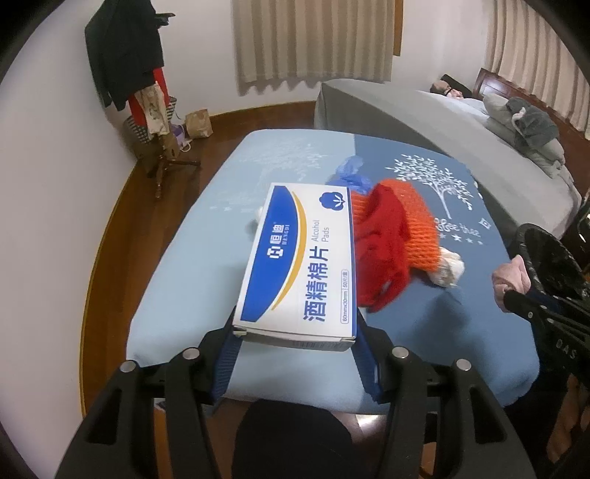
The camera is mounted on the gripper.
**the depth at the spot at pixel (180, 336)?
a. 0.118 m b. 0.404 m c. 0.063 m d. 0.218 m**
d. 0.218 m

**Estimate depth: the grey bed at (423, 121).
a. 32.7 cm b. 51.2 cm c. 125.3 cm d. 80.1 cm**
d. 80.1 cm

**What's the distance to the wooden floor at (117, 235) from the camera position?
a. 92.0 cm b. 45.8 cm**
a. 92.0 cm

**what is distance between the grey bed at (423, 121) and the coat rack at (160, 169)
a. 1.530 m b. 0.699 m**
a. 1.530 m

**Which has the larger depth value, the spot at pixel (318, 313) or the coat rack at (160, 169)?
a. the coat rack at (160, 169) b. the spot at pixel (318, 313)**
a. the coat rack at (160, 169)

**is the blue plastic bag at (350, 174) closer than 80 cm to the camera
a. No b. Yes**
b. Yes

